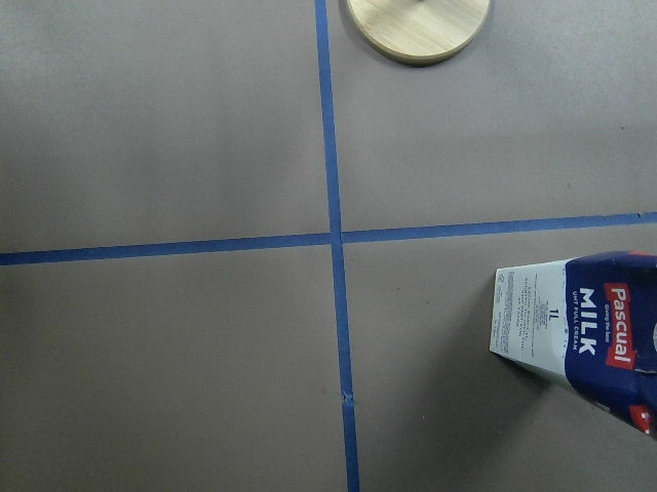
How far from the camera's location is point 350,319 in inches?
15.73

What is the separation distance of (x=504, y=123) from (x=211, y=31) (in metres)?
0.27

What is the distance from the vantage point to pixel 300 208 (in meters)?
0.40

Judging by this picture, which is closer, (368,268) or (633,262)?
(633,262)

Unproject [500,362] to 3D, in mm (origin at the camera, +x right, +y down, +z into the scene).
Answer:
(144, 96, 401)

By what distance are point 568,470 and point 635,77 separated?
1.137ft

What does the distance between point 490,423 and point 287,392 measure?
0.17 meters

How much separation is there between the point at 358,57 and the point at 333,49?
0.076 feet

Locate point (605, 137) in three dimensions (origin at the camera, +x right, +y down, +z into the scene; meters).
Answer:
(0.241, -0.097, 0.417)

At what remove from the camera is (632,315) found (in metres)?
0.25

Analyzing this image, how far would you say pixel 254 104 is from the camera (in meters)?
0.41

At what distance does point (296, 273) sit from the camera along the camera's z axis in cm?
40.0

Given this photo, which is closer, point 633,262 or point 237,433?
point 633,262

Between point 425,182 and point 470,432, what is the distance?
0.696 feet

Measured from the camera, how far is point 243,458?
38.9 cm

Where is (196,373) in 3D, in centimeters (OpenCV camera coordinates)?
(-10.9, 10.3, 39.2)

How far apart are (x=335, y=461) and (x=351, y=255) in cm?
17.0

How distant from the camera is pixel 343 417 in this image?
394mm

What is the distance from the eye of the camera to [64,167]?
1.311 ft

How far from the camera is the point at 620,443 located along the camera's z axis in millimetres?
400
